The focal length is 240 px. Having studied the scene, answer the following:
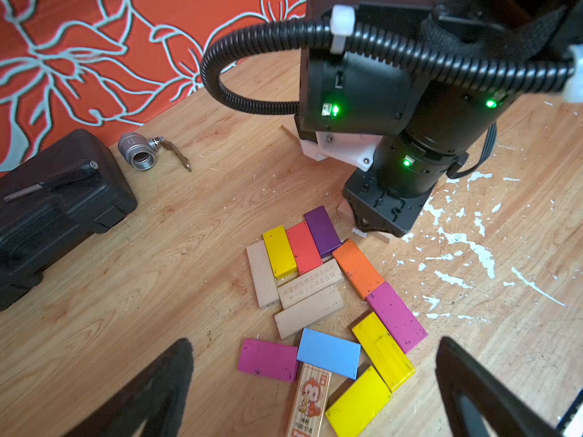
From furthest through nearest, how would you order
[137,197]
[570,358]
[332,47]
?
[137,197], [570,358], [332,47]

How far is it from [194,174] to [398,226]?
1.148ft

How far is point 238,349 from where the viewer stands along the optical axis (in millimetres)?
286

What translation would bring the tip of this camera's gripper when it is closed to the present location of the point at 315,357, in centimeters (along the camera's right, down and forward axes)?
(1.6, 8.2, 15.0)

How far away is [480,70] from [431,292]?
0.223 metres

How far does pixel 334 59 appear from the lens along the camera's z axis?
0.105 metres

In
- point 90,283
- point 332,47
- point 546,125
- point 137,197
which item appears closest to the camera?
point 332,47

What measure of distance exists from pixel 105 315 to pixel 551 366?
49.8cm

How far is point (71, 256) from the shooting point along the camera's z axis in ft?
1.347

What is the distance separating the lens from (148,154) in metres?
0.456

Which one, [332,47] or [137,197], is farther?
[137,197]

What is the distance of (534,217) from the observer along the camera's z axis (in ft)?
0.845

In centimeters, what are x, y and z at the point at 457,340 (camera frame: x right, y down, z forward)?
(16.4, 11.2, 22.9)

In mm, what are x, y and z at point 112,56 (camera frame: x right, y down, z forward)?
(-317, -273, 463)

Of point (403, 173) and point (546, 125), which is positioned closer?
point (403, 173)

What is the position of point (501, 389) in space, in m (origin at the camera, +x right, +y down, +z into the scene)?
(0.056, 0.043, 0.062)

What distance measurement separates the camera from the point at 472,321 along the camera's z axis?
0.232 meters

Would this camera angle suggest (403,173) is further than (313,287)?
No

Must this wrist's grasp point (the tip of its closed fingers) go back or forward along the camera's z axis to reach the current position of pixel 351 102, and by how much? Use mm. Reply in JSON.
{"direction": "forward", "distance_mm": 18}

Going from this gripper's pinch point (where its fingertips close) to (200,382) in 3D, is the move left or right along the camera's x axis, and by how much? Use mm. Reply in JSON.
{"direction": "left", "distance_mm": 106}

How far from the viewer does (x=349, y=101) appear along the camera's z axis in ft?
0.374

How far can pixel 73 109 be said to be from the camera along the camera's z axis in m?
0.480

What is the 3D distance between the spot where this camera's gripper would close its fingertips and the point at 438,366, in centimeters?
4.5

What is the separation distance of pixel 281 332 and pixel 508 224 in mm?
283

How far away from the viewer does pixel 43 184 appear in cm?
37.8

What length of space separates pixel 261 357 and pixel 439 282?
0.205 m

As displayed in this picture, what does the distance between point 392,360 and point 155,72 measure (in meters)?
0.607
